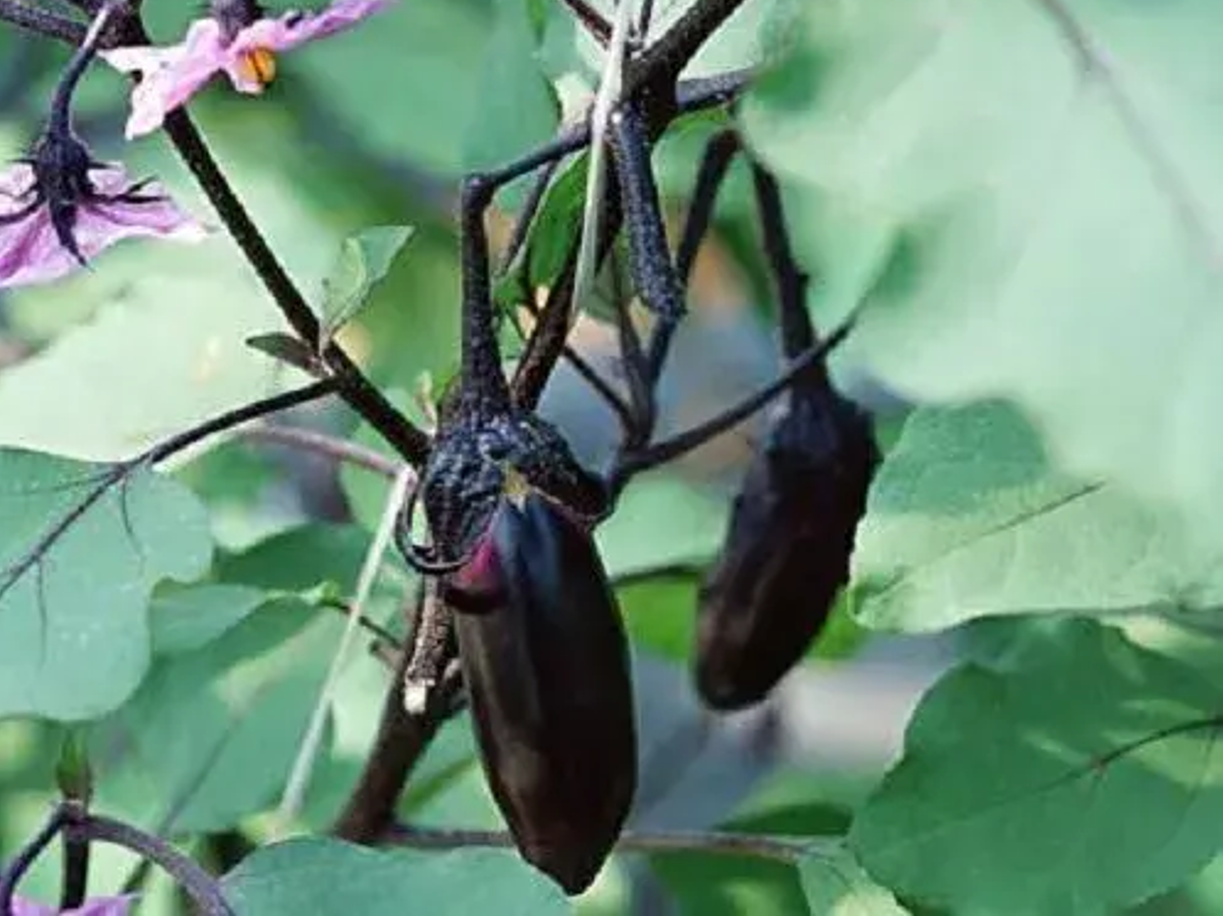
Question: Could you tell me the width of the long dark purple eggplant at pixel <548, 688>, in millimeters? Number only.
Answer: 27

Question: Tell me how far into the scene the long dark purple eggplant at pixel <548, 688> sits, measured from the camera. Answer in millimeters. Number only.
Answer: 737

